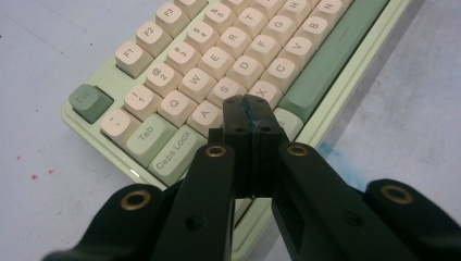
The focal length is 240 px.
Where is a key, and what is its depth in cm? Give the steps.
Pixel: (217, 53)
Opposite edges: (208, 73), (223, 51)
Size in the image = sqrt((223 - 208)**2 + (73 - 51)**2) = 27 px
True size ~ 1.7 cm
Distance from the camera = focal length * true size / size in the image = 240 * 1.7 / 27 = 15.1 cm
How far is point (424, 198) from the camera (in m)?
0.061
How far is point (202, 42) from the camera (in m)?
0.147
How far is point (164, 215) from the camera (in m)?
0.062
